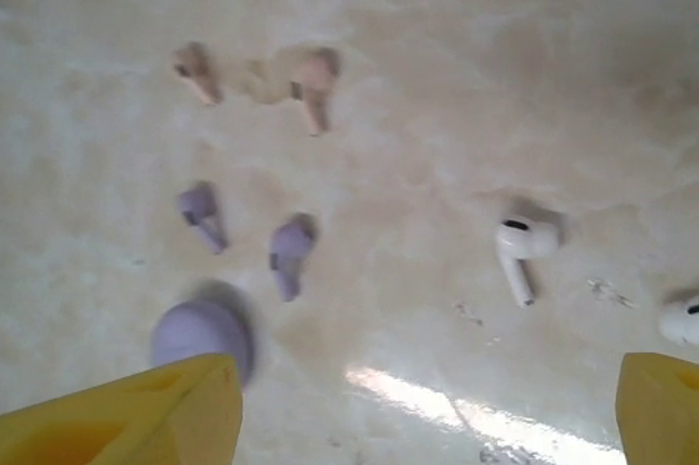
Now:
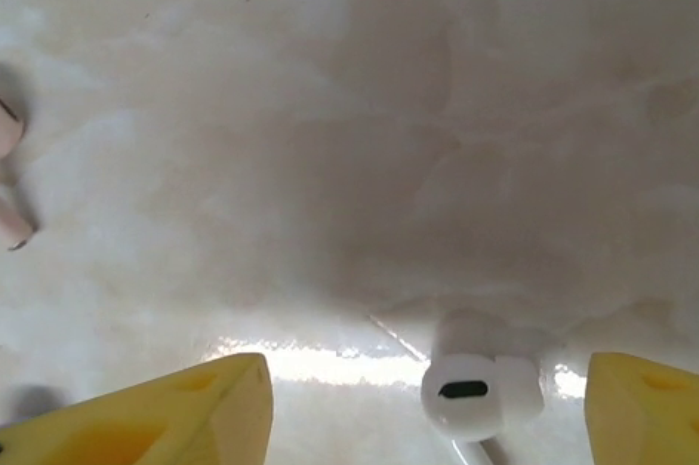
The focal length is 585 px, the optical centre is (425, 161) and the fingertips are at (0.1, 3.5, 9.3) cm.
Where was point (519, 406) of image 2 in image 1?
[545, 244]
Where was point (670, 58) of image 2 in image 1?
[650, 75]
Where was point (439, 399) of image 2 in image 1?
[501, 226]
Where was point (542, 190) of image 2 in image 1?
[577, 137]
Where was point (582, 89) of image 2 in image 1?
[604, 87]
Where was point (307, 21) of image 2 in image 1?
[475, 40]
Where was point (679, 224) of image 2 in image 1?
[646, 162]
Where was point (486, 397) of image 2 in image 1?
[526, 232]
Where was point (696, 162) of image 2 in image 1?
[658, 131]
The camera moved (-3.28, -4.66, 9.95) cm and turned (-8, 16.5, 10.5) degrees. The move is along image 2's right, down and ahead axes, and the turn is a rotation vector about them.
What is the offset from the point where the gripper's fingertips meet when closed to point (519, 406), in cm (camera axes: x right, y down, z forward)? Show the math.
In image 1: (545, 244)
Lens distortion: small
Without the rotation = (545, 244) rotated by (8, -16.5, -10.5) degrees = (380, 154)
Disparity in y = 154 - 406 = -252 px
Pixels from centre = 154 - 161 = -7 px
Depth = (focal length · move down - pixels from centre · move ahead) / disparity = (585 · (-4.66) - (-7) · 9.95) / (-252) = (-2726.1 - (-69.65)) / (-252) = -2656.45 / (-252) = 10.5 cm
Right of the camera = (x - centre x) · depth / focal length = (519 - 425) · 10.5 / 585 = 1.7 cm
Down from the camera = (y - centre y) · depth / focal length = (406 - 161) · 10.5 / 585 = 4.4 cm
Offset = (right, down, depth) - fingertips = (1.7, 4.4, 10.5) - (0.1, 3.5, 9.3) = (1.6, 0.9, 1.2) cm
Between the fingers? maybe
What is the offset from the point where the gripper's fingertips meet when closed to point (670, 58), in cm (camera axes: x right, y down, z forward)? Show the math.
In image 1: (650, 75)
Lens distortion: small
Without the rotation = (650, 75) rotated by (8, -16.5, -10.5) degrees = (451, -27)
Disparity in x = 451 - 670 = -219 px
Pixels from centre = 451 - 425 = 26 px
Depth = (focal length · move right - pixels from centre · move ahead) / disparity = (585 · (-3.28) - 26 · 9.95) / (-219) = (-1918.8 - 258.7) / (-219) = -2177.5 / (-219) = 9.9 cm
Right of the camera = (x - centre x) · depth / focal length = (670 - 425) · 9.9 / 585 = 4.1 cm
Down from the camera = (y - centre y) · depth / focal length = (58 - 161) · 9.9 / 585 = -1.7 cm
Offset = (right, down, depth) - fingertips = (4.1, -1.7, 9.9) - (0.1, 3.5, 9.3) = (4.0, -5.2, 0.6) cm
Between the fingers? no
